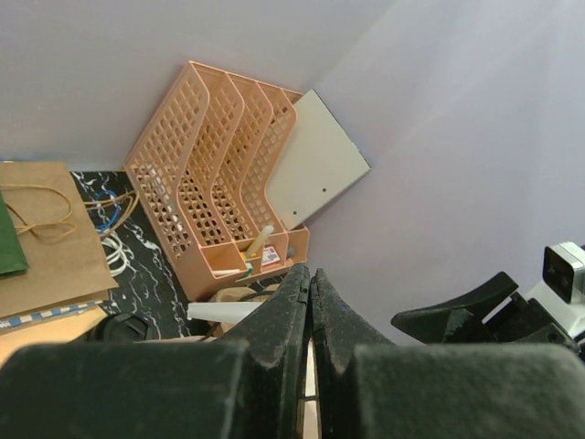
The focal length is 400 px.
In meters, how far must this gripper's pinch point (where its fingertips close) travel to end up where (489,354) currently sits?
0.118

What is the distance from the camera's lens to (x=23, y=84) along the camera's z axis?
561mm

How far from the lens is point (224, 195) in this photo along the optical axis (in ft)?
3.053

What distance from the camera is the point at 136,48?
609 millimetres

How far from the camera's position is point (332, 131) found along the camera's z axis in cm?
87.9

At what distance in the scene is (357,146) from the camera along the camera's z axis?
873 millimetres

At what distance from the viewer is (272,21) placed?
705mm

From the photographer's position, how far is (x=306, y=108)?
0.908 m

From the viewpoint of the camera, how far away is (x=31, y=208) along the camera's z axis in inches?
23.59

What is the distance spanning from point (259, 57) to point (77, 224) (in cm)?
44.1

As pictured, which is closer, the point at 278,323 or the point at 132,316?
the point at 278,323

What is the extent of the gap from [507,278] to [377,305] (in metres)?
0.542

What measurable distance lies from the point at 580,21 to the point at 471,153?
0.264 meters

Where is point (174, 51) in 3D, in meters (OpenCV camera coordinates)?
(-0.190, -0.270, 0.648)

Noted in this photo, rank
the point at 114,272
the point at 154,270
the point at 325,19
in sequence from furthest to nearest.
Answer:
the point at 325,19
the point at 154,270
the point at 114,272

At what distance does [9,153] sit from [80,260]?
223mm

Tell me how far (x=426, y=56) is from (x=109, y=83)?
1.892 ft

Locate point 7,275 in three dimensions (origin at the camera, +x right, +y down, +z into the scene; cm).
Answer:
(-36.3, 7.2, 52.0)

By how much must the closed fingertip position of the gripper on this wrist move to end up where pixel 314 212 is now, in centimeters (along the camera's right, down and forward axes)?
(4.6, -3.5, 75.2)

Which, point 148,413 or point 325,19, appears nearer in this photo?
point 148,413

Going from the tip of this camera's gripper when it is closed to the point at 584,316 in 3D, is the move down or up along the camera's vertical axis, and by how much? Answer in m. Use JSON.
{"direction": "down", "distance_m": 0.063}

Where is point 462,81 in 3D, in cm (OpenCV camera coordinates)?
(32.3, -26.0, 72.9)

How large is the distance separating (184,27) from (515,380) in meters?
0.693

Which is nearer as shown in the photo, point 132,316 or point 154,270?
point 132,316

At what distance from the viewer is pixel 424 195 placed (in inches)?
31.33

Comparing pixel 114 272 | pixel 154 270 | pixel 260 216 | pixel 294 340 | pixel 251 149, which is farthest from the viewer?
pixel 260 216

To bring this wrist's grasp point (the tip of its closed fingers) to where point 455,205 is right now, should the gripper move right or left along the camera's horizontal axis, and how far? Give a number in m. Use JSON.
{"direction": "right", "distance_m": 0.316}
